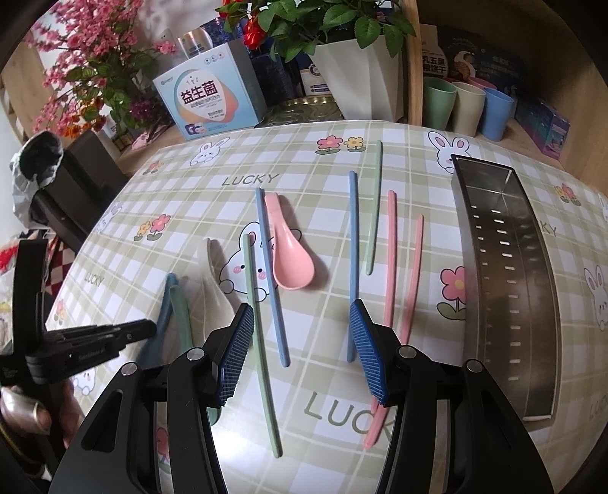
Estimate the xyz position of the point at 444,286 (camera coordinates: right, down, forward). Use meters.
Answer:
(0.130, 0.031, 0.182)

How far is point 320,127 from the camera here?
0.379 meters

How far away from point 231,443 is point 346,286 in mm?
175

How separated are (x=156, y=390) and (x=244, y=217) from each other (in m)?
0.245

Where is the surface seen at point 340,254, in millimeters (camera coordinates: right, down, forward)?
(39, 2, 226)

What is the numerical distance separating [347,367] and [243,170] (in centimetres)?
31.8

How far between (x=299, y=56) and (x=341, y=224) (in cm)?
54.8

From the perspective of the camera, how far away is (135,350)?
8.24 inches

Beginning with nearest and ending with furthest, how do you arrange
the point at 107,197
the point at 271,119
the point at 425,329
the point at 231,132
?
1. the point at 425,329
2. the point at 231,132
3. the point at 271,119
4. the point at 107,197

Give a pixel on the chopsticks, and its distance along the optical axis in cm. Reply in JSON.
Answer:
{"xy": [390, 258], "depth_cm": 20.8}

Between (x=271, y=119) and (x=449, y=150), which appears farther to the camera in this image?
(x=271, y=119)

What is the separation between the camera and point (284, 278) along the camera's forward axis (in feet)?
0.675

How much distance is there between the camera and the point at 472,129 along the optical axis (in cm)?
31.9

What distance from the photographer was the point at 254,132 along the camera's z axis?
0.433m

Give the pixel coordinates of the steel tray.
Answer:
(505, 266)

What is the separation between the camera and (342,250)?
0.747 ft

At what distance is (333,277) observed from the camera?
21.4 centimetres

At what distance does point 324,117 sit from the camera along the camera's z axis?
1.523 ft

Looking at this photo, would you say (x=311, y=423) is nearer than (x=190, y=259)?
Yes
